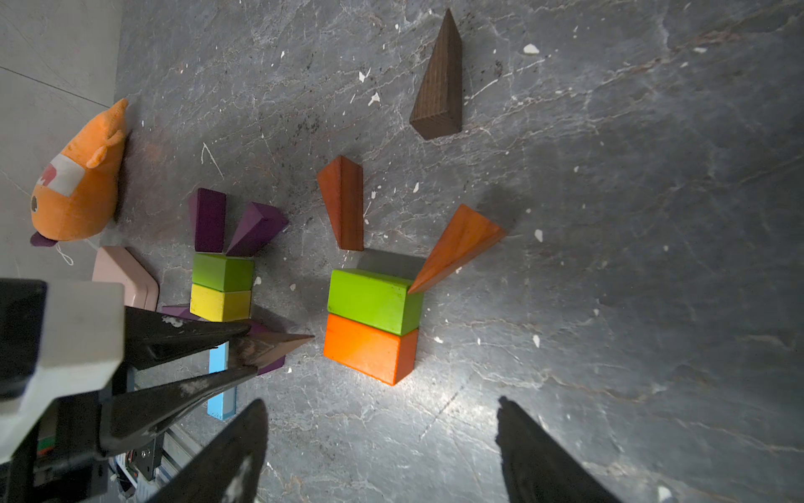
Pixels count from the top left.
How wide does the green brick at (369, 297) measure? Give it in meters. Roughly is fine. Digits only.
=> 0.03
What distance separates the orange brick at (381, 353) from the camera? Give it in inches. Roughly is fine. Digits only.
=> 7
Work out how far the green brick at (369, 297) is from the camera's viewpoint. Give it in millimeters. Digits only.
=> 186
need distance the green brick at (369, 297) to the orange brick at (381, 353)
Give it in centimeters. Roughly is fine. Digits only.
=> 3
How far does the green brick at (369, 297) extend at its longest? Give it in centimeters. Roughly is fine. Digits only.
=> 7
